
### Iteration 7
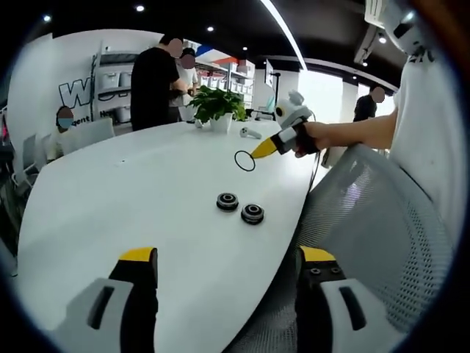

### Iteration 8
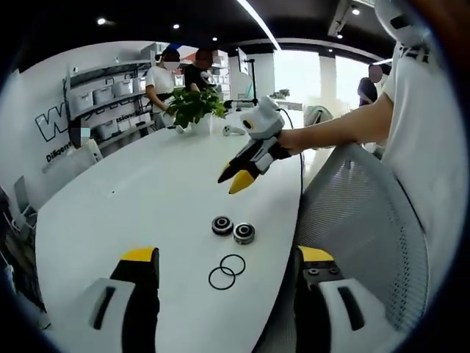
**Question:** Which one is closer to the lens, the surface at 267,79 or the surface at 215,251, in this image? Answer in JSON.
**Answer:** {"estimate": "surface at 215,251"}

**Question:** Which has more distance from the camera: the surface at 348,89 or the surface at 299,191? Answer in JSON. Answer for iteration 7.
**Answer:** {"estimate": "surface at 348,89"}

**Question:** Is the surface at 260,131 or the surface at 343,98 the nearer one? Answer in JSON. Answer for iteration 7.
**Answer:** {"estimate": "surface at 260,131"}

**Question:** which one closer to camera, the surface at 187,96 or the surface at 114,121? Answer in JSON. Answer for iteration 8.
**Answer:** {"estimate": "surface at 187,96"}

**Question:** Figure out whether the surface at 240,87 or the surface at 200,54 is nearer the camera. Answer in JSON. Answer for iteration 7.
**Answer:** {"estimate": "surface at 200,54"}

